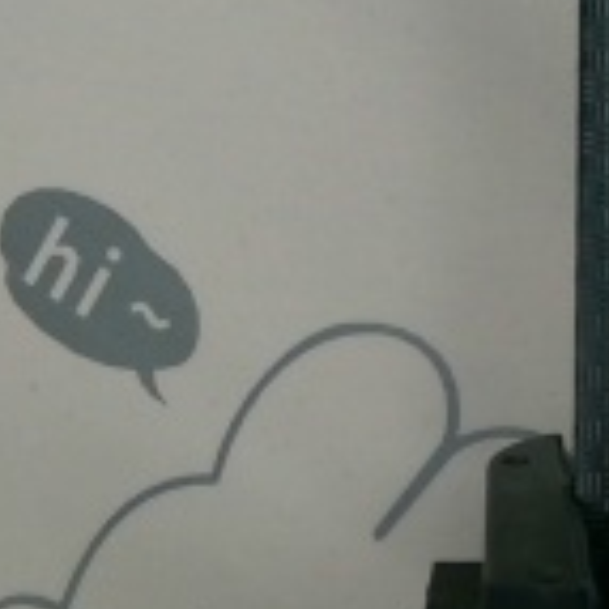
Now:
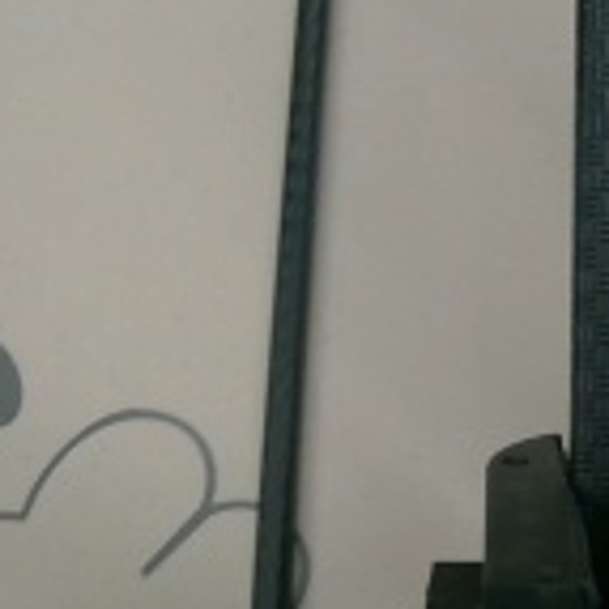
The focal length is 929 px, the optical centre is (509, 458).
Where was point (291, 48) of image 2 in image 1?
out of view
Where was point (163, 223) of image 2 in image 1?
[358, 79]
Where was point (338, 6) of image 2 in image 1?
out of view
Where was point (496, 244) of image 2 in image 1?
out of view
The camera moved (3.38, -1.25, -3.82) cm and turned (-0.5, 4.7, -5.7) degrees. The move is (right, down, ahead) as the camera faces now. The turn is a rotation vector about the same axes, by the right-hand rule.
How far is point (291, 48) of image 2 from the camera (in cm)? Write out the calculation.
Match in image 1: out of view, so can't triangulate
Estimated depth ≈ 15.4 cm
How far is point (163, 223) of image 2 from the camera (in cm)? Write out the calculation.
Match in image 1: (358, 79)
Lens distortion: small
Corrected for the turn = (358, 79) rotated by (0.5, -4.7, 5.7) degrees = (318, 46)
Disparity in y = 46 − 223 = -177 px
Pixels from centre = 46 − 458 = -412 px
Depth = (focal length × move down − pixels from centre × move ahead) / disparity = (929 × (-1.25) − (-412) × (-3.82)) / (-177) = (-1161.25 − 1573.84) / (-177) = -2735.09 / (-177) = 15.5 cm
